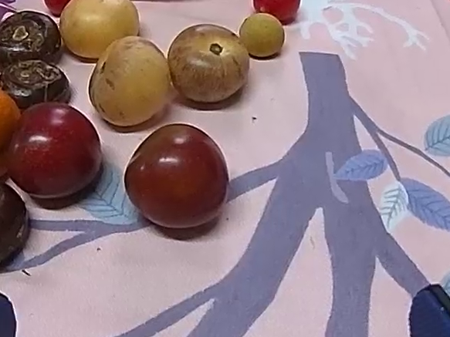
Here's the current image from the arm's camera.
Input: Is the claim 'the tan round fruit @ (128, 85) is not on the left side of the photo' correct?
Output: No
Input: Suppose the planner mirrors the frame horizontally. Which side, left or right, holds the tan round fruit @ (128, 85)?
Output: Right
